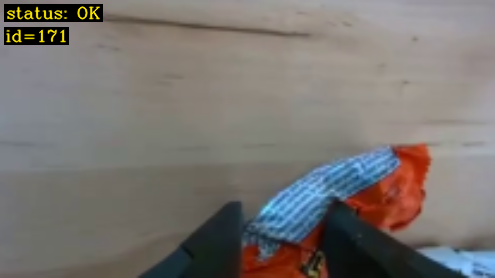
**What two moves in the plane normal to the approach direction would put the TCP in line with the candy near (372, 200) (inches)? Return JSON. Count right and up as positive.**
{"right_in": 0.9, "up_in": 0.4}

